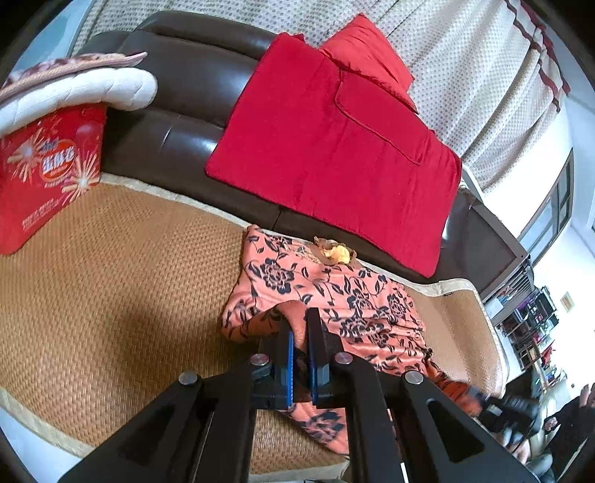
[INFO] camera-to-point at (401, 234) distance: 26.3 inches
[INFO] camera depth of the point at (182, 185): 17.5 inches
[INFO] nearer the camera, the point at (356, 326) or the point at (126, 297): the point at (126, 297)
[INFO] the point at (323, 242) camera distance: 20.9 inches
